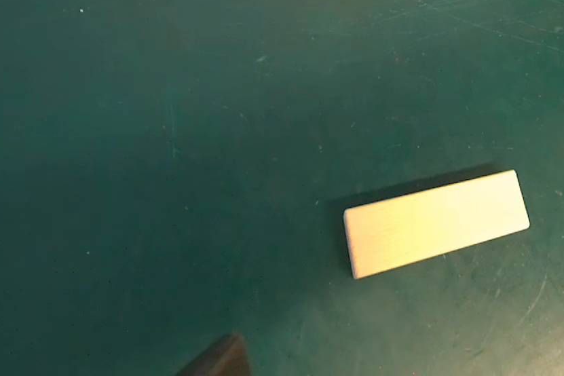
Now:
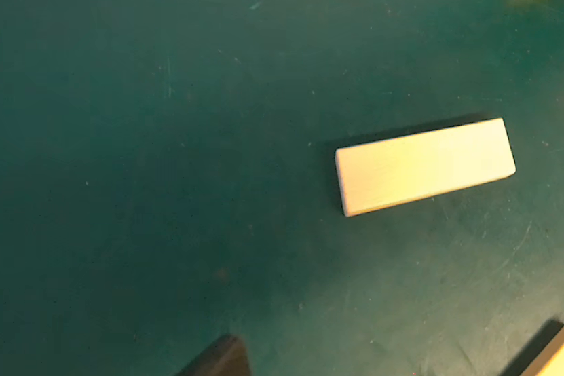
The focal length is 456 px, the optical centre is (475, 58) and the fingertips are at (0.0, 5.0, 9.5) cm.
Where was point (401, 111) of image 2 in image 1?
[410, 164]
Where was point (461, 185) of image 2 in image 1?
[474, 242]
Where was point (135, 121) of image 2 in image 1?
[137, 184]
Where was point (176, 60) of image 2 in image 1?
[180, 119]
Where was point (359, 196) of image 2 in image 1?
[368, 258]
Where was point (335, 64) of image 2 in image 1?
[342, 116]
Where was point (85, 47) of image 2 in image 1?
[87, 108]
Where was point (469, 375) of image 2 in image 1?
out of view
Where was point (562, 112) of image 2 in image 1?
out of view
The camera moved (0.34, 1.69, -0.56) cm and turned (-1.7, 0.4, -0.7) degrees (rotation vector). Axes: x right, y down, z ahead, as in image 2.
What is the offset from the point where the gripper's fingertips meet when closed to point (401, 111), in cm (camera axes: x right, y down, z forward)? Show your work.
Same point in image 1: (410, 164)
Lens distortion: small, but non-square pixels can throw off triangulation
Depth: about 23.7 cm
Right of the camera: about -3.9 cm
Down from the camera: about 2.6 cm
From the fingertips = (right, down, depth) - fingertips = (-3.9, 2.6, 23.7) - (0.0, 5.0, 9.5) = (-3.9, -2.4, 14.2) cm
Between the fingers? no
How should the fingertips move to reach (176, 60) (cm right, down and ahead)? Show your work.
Same point in image 1: (180, 119)
Lens distortion: small, but non-square pixels can throw off triangulation
Depth: about 21.2 cm
Right of the camera = (x - centre x) * depth / focal length = (176 - 475) * 21.2 / 456 = -13.9 cm
Down from the camera = (y - centre y) * depth / focal length = (60 - 58) * 21.2 / 456 = 0.1 cm
From the fingertips = (right, down, depth) - fingertips = (-13.9, 0.1, 21.2) - (0.0, 5.0, 9.5) = (-13.9, -4.9, 11.7) cm
Between the fingers? no
